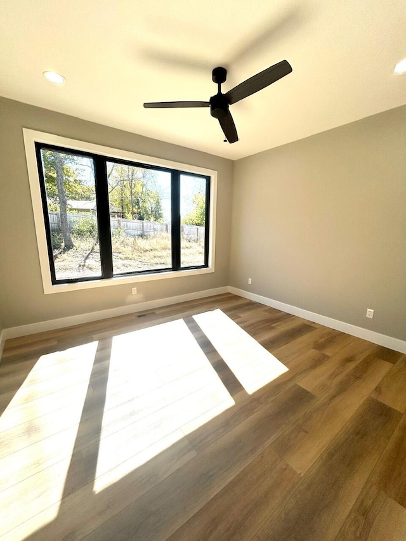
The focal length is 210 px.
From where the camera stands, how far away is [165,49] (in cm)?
156

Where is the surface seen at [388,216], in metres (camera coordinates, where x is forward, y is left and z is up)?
(2.30, -2.04, 0.59)

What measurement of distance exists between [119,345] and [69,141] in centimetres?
248

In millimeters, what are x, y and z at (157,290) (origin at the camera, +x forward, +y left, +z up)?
(3516, 761, -340)

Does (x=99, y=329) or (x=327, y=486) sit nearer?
(x=327, y=486)

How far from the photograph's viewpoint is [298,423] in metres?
1.45

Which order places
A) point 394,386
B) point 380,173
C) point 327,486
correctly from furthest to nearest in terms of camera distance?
point 380,173, point 394,386, point 327,486

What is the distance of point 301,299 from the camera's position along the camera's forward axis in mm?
3209

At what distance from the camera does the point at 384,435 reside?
1385 millimetres

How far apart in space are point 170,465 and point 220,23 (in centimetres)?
272

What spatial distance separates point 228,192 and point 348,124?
201cm

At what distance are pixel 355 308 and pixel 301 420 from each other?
5.83 ft

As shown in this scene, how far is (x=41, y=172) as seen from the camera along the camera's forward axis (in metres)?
2.49

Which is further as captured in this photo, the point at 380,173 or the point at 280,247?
the point at 280,247

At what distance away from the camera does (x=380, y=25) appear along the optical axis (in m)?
1.32

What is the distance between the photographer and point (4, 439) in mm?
1309

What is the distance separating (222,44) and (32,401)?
299cm

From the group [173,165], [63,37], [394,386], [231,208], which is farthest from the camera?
[231,208]

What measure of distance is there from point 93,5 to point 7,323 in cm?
299

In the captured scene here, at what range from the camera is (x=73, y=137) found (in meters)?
2.55

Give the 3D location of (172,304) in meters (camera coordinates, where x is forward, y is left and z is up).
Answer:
(3.68, 0.54, -0.59)

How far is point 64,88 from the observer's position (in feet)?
6.52

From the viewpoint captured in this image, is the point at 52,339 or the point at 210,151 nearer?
the point at 52,339
